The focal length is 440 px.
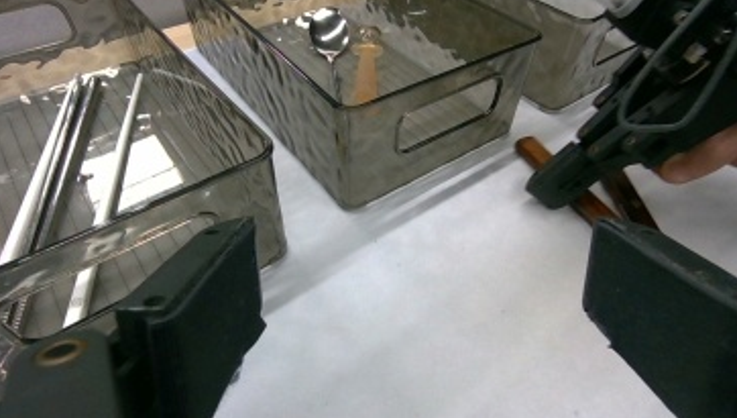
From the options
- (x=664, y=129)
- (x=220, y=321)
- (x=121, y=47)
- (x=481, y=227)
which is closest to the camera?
(x=220, y=321)

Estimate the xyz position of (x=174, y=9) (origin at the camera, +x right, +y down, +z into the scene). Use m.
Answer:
(-0.268, -0.276, 0.622)

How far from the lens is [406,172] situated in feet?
0.913

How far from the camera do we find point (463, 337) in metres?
0.217

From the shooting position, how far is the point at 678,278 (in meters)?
0.070

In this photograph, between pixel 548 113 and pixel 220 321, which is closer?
pixel 220 321

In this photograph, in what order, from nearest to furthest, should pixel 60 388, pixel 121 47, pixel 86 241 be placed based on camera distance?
pixel 60 388 → pixel 86 241 → pixel 121 47

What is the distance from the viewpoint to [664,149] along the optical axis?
0.210m

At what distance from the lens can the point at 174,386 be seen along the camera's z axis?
0.217ft

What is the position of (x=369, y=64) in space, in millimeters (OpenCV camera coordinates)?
(1, -117, 358)

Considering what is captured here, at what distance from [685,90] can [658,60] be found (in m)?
0.019

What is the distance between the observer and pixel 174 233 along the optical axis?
25.6cm

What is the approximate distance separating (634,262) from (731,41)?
0.538 feet

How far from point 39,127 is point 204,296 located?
0.336m

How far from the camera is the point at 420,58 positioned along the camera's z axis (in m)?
0.385

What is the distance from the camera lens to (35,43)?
1.112 ft

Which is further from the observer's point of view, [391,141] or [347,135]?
[391,141]

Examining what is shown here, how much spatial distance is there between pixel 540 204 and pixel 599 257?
19.9cm

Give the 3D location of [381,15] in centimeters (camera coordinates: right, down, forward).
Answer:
(1.3, -17.9, 40.7)

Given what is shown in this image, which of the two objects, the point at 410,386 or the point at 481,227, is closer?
the point at 410,386

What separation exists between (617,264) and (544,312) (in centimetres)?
15.4

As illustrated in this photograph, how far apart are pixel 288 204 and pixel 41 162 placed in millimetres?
158

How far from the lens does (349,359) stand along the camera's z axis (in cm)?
20.9
